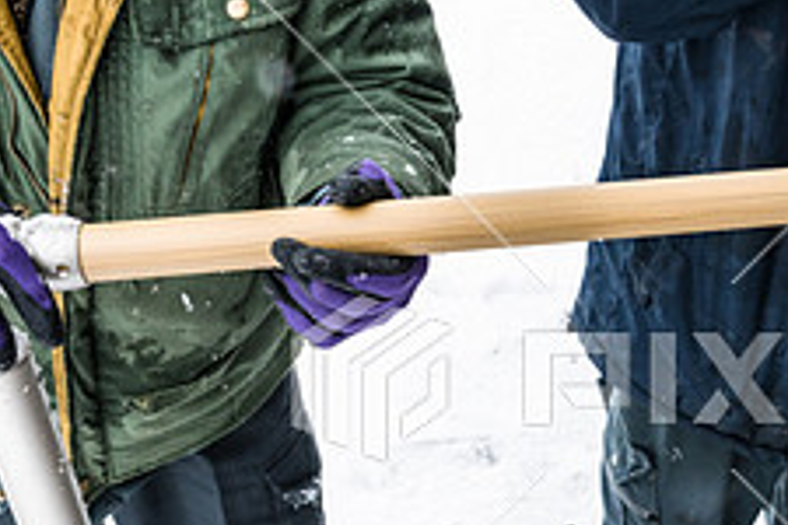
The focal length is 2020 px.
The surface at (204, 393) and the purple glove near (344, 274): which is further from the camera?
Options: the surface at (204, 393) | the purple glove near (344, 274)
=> the surface at (204, 393)
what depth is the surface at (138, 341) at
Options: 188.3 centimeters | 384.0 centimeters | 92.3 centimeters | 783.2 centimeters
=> 188.3 centimeters
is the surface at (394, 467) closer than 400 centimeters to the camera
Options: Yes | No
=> Yes
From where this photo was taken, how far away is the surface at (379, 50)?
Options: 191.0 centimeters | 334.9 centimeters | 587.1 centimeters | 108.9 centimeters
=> 191.0 centimeters
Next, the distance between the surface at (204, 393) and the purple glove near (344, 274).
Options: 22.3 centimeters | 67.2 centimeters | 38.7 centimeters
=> 38.7 centimeters
